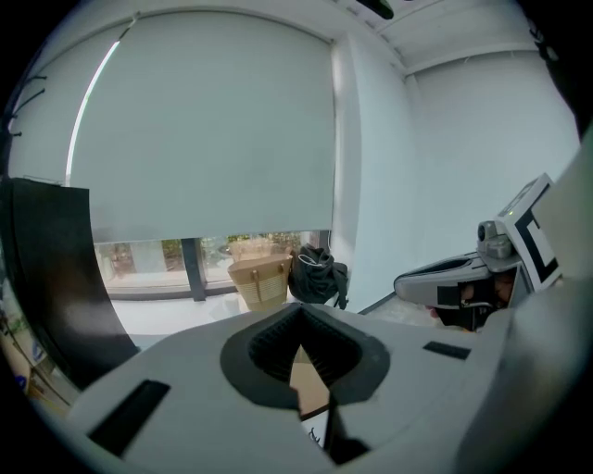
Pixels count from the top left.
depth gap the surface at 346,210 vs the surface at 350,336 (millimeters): 809
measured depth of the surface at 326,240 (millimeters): 1038
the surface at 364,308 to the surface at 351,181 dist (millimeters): 1014
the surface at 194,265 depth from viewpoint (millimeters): 643
